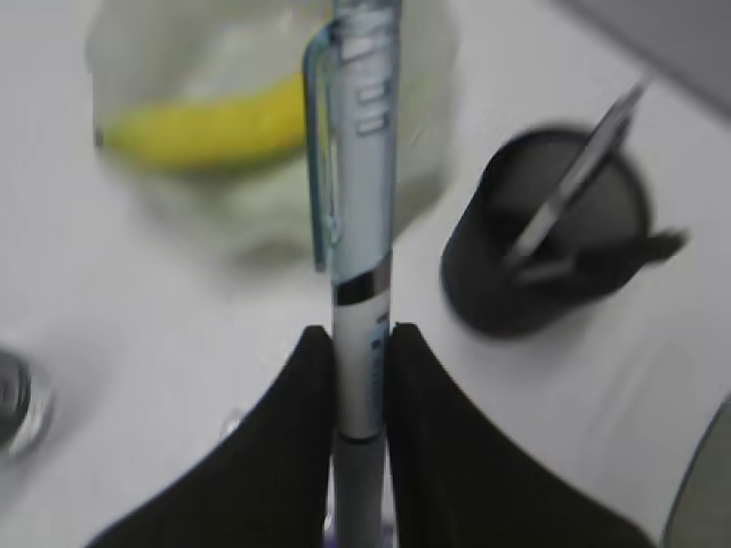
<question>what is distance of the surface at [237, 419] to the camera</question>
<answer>11.9 in.</answer>
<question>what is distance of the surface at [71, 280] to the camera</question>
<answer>12.4 in.</answer>
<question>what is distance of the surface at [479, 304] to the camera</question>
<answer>11.5 in.</answer>
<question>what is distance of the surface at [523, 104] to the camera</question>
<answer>13.8 in.</answer>
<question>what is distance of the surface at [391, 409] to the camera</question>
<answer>4.1 in.</answer>
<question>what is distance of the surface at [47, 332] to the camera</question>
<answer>12.1 in.</answer>
